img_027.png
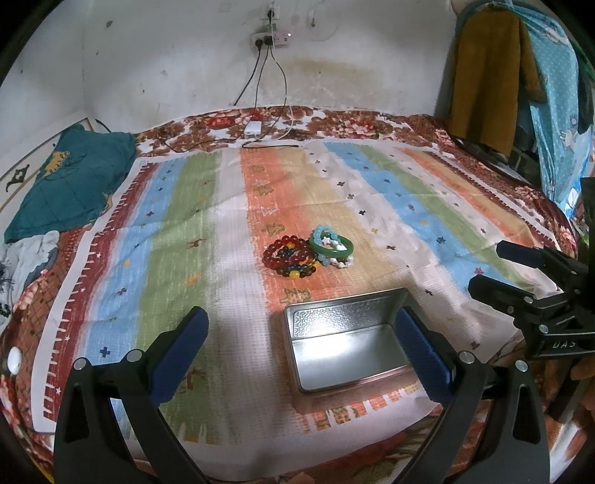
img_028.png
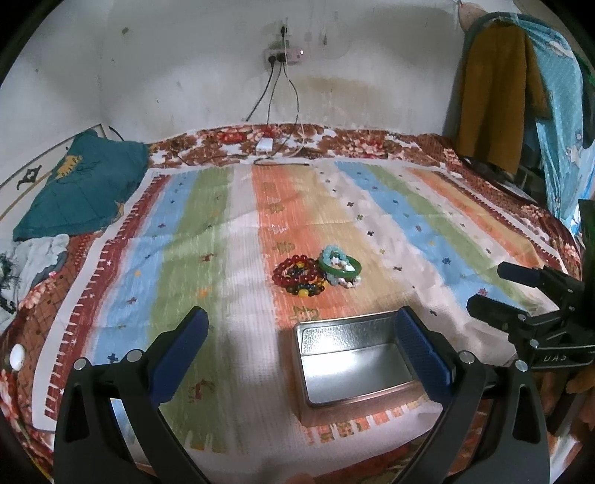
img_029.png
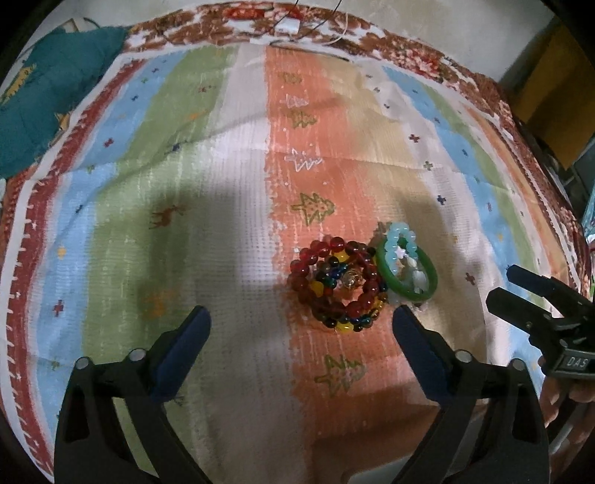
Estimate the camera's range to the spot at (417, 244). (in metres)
0.227
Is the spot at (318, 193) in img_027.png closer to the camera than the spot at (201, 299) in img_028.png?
No.
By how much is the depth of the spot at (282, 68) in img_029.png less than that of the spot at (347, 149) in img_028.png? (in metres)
0.621
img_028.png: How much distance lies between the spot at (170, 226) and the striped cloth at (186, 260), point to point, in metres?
0.144
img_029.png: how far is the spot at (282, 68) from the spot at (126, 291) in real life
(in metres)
0.421
